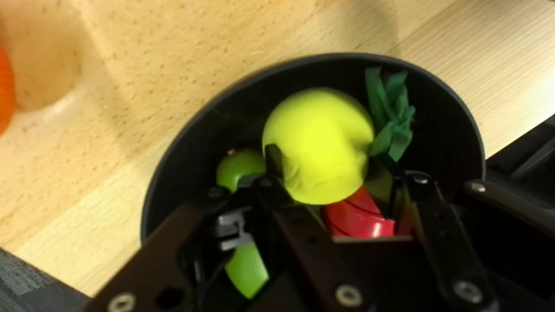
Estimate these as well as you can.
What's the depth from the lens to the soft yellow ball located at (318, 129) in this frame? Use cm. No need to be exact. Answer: 15 cm
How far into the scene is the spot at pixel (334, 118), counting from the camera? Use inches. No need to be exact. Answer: 6 in
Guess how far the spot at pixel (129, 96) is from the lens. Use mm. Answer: 174 mm
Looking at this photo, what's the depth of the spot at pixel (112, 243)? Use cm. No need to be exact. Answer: 21 cm
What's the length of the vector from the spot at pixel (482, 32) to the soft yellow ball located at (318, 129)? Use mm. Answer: 130 mm
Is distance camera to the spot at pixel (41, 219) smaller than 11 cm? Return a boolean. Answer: false
